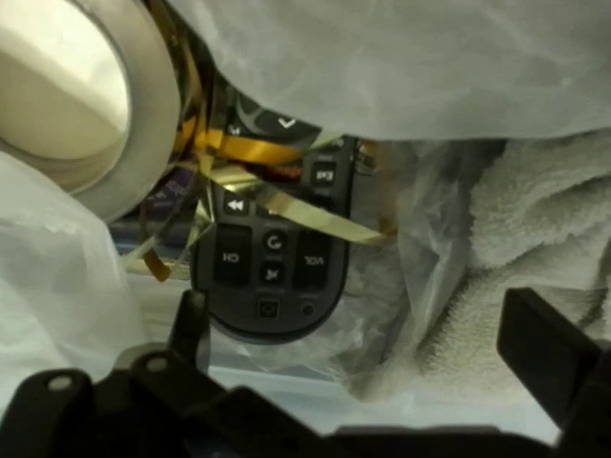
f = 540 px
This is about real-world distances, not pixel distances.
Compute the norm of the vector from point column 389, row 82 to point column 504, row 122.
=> roughly 3.1 centimeters
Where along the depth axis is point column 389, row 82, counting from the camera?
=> roughly 10.6 centimeters
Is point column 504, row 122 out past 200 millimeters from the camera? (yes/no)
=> no
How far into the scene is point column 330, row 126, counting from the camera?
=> roughly 11.6 centimeters
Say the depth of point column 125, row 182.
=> roughly 15.4 centimeters
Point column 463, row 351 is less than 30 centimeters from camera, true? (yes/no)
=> yes
